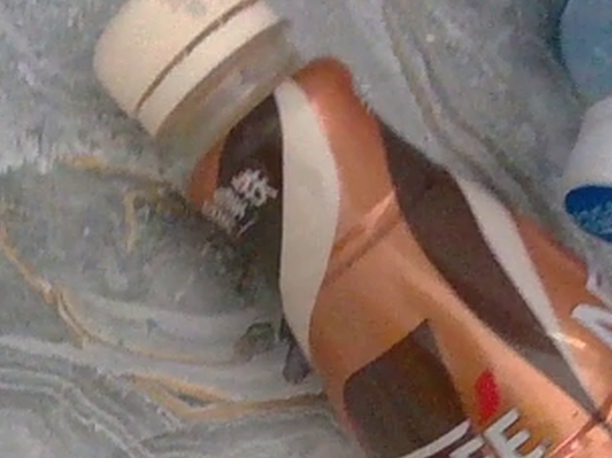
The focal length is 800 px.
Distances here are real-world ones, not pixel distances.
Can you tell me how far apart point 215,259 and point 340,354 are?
40mm

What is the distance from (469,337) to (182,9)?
71mm

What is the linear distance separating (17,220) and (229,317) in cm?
4.5

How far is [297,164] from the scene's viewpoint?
0.13 metres

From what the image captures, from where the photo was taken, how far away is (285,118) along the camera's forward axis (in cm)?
13.3

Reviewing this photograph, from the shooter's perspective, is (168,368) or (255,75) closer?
(255,75)

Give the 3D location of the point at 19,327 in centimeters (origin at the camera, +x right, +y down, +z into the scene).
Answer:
(-5.3, 1.8, 14.6)

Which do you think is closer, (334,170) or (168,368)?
(334,170)

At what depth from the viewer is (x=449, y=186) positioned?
0.453ft

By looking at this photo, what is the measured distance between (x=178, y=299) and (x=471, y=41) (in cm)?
9.6

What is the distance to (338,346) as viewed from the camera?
135mm

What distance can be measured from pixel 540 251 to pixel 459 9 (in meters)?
0.08

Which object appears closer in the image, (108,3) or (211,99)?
(211,99)

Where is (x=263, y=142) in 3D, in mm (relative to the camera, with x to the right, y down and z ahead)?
(-7, -14, 133)

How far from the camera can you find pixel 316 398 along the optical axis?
6.63 inches

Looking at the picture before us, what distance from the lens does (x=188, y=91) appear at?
0.14 metres

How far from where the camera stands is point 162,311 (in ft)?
0.52

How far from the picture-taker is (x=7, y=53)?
151mm

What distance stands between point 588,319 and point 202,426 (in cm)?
7.7

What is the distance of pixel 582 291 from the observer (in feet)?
0.44

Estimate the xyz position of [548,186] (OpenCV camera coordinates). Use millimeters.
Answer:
(61, -10, 201)
